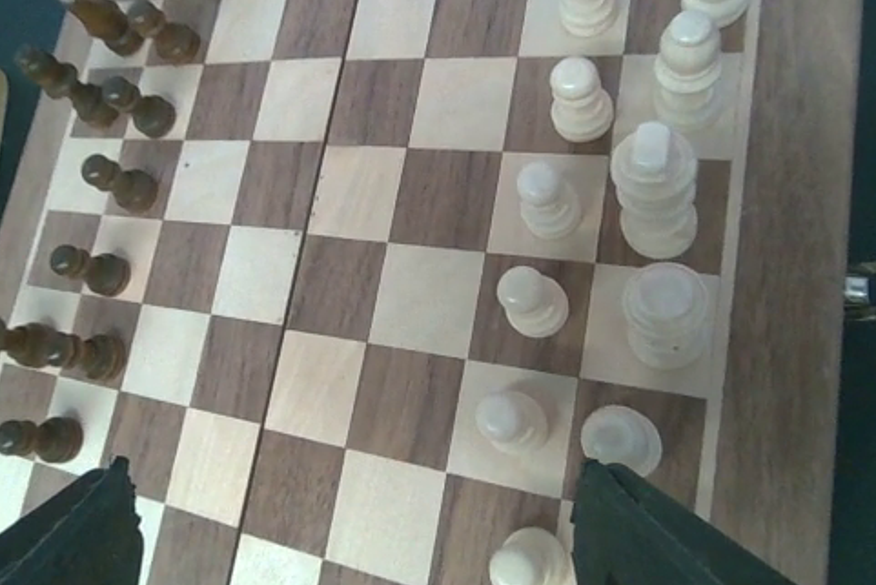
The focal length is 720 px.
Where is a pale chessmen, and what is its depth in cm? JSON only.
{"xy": [656, 164], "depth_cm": 13.6}
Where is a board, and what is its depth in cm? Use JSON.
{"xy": [308, 318], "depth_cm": 21.8}
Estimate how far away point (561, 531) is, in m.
0.174
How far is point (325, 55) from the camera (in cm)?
24.2
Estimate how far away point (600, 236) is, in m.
0.189
